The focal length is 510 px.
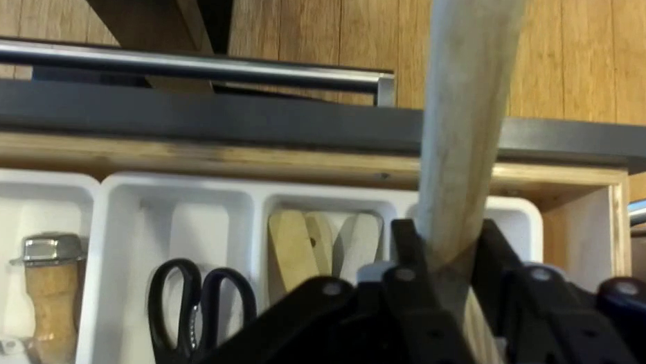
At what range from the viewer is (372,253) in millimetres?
345

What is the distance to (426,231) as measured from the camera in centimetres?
15.3

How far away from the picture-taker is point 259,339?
10.1 cm

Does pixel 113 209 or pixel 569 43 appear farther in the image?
pixel 569 43

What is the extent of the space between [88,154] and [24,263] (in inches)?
3.28

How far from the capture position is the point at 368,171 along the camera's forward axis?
301mm

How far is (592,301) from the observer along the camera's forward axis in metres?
0.120

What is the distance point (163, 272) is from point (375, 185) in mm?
153

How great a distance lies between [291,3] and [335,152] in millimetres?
998

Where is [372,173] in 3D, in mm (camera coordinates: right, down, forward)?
(30, -5, 305)

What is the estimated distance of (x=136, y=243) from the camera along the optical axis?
0.349m

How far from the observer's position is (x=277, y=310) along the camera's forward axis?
11.2 cm

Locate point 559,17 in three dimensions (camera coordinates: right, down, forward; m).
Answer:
(0.595, -0.413, 1.268)

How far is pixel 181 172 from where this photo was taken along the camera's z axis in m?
0.319

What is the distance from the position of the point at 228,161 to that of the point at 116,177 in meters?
0.078

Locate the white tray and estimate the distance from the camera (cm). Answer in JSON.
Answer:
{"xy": [102, 227], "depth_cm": 31.4}

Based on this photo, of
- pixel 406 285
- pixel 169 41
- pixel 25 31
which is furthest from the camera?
pixel 25 31
